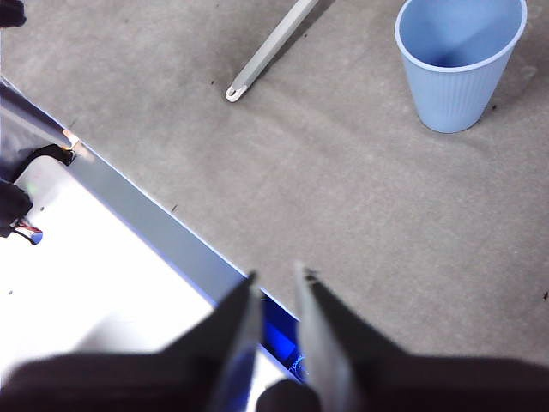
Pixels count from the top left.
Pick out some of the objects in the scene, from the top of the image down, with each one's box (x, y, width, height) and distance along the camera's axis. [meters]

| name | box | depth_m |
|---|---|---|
| blue plastic cup | [395, 0, 133, 133] | 0.339 |
| grey metal bar | [226, 0, 92, 102] | 0.432 |

